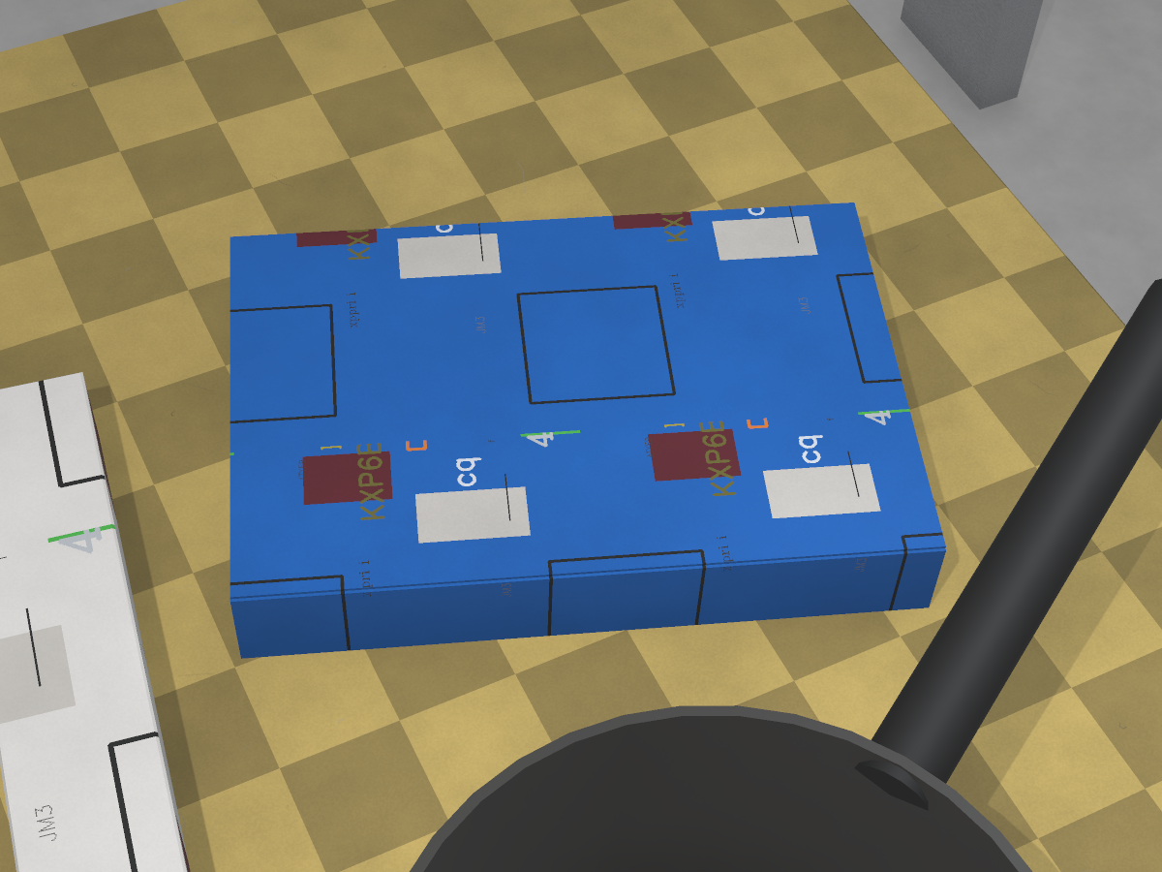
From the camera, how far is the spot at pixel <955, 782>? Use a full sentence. The distance from the camera to the spot at pixel <955, 782> comes out to 608 mm.
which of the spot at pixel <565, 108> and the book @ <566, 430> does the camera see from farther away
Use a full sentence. As for the spot at pixel <565, 108> and the book @ <566, 430>, the farther away is the spot at pixel <565, 108>.
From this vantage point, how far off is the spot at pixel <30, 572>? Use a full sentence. From the viewpoint of this photo, the spot at pixel <30, 572> is 601 mm away.
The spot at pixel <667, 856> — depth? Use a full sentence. The spot at pixel <667, 856> is at a depth of 568 mm.
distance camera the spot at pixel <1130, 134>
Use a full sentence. The distance from the camera to the spot at pixel <1130, 134> is 1911 mm.
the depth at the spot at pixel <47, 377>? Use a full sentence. The spot at pixel <47, 377> lies at roughly 695 mm from the camera.
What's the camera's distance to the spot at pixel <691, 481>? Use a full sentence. From the viewpoint of this photo, the spot at pixel <691, 481> is 634 mm away.
